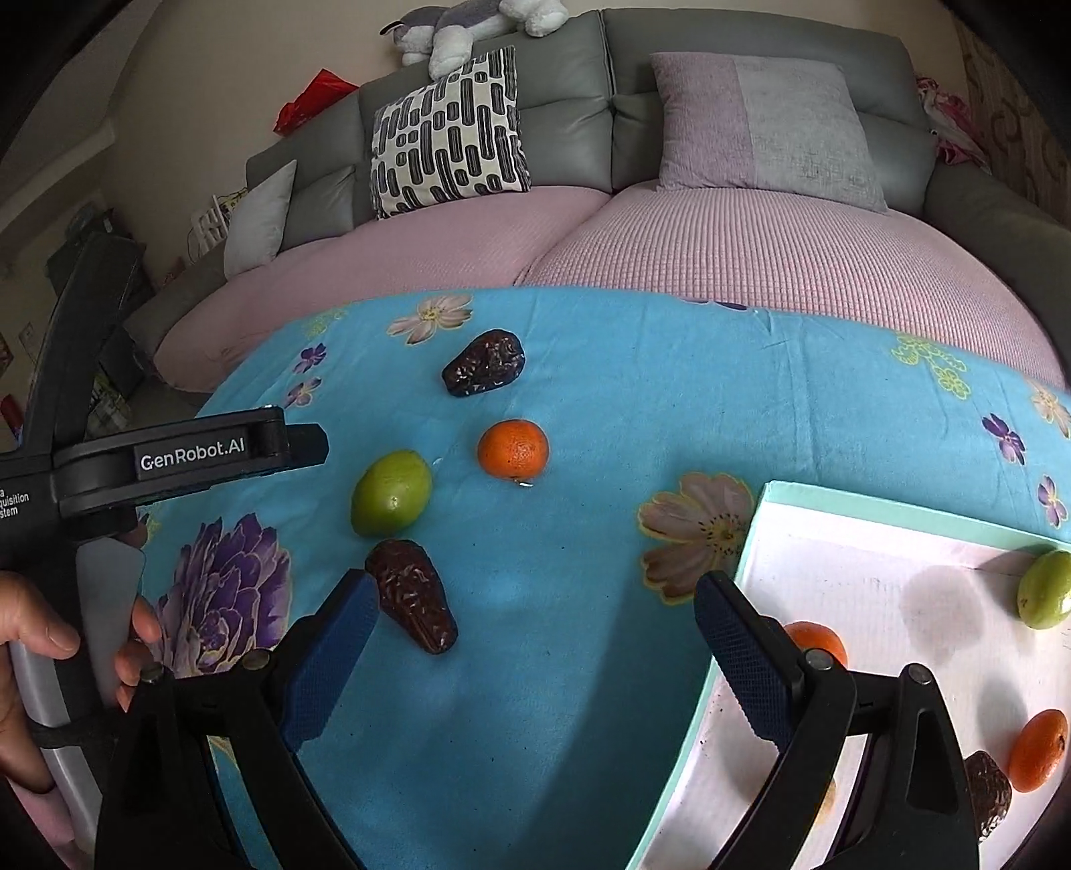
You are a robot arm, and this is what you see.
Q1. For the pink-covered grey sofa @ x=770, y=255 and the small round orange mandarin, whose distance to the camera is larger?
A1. the pink-covered grey sofa

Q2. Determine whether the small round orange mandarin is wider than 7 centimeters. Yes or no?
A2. no

